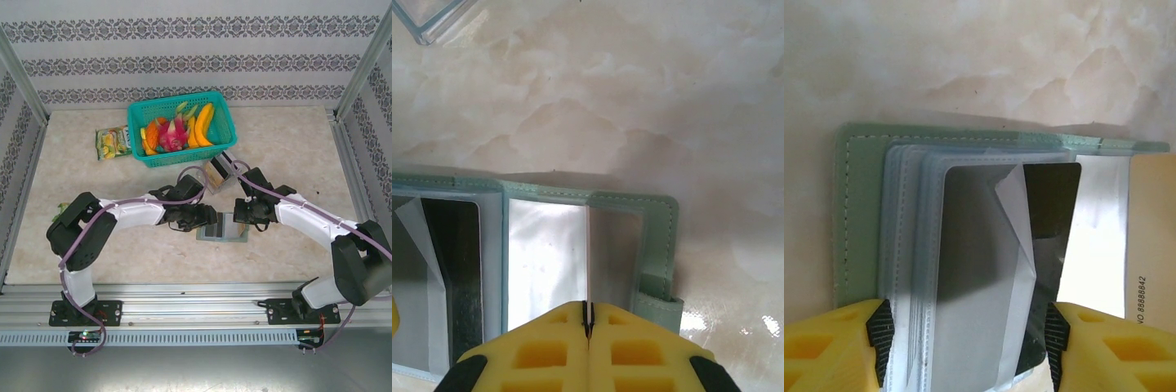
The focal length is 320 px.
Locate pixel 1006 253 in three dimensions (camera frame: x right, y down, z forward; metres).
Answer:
(0.008, 0.018, 0.101)

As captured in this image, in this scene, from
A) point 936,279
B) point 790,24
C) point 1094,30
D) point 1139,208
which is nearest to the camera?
point 790,24

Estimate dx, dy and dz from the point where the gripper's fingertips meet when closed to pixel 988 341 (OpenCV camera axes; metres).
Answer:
(0.006, 0.014, 0.015)

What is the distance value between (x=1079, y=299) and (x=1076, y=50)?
11.6 centimetres

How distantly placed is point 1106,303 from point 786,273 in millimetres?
164

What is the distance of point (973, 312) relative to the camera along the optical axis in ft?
0.330

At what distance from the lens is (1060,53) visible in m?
0.117

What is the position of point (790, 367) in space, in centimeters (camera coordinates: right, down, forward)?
(-3.4, 3.1, 5.6)

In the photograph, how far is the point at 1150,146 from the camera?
17.1cm

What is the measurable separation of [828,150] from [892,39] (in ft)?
0.108

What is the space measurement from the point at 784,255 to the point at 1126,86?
14.7cm

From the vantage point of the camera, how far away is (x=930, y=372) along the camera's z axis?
0.099 meters

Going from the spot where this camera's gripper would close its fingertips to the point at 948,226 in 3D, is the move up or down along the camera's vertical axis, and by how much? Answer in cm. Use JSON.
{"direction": "up", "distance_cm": 2.7}

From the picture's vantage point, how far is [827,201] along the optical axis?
0.269ft

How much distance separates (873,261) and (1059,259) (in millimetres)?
65

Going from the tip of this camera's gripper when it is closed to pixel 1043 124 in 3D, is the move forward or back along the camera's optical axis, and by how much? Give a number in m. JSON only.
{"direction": "forward", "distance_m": 0.027}

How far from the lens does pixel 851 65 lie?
0.077 meters

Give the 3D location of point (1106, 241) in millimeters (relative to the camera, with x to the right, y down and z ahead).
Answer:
(63, 23, 162)

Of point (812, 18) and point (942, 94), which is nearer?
point (812, 18)

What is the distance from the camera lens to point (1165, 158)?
0.453ft

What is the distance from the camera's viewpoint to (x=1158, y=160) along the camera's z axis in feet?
0.461

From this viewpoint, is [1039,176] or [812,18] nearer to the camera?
[812,18]

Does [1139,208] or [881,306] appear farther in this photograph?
[1139,208]

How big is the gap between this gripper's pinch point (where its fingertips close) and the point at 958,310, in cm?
0.5

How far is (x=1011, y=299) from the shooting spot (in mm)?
108

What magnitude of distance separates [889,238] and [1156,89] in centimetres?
14.7

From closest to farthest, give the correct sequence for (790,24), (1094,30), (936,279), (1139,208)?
(790,24)
(936,279)
(1094,30)
(1139,208)
